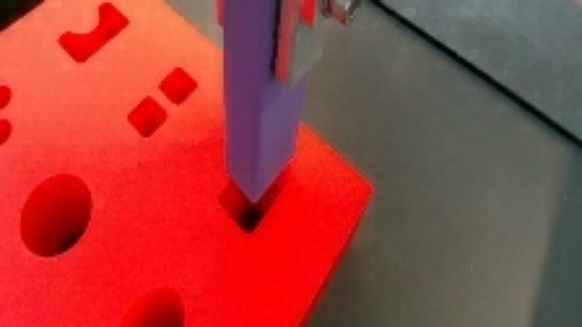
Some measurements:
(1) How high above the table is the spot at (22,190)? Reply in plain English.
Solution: The spot at (22,190) is 5.0 centimeters above the table.
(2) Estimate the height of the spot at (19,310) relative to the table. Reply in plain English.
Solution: The spot at (19,310) is 5.0 centimeters above the table.
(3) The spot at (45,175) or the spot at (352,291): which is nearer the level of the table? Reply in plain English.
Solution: Of the spot at (45,175) and the spot at (352,291), the spot at (352,291) is lower.
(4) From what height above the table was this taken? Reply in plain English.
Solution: The camera is 23.7 centimeters above the table.
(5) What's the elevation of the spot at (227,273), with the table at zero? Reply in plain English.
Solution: Relative to the table, the height of the spot at (227,273) is 4.9 centimeters.
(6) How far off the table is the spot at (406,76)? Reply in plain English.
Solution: The spot at (406,76) is 0.0 centimeters above the table.
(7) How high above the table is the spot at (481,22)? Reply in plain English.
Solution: Relative to the table, the height of the spot at (481,22) is 2.3 centimeters.
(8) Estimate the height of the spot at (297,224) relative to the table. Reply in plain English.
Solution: Measured up from the table, the spot at (297,224) is at 4.9 centimeters.
